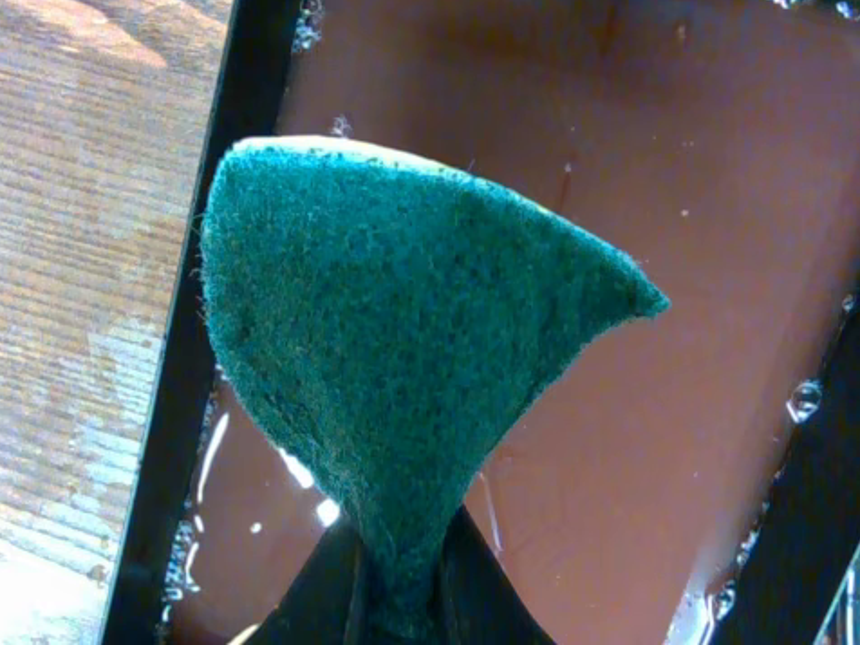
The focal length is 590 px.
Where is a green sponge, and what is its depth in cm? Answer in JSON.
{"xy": [411, 295], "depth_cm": 7.4}
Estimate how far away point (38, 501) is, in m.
0.21
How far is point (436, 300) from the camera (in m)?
0.07
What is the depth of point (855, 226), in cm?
16.6
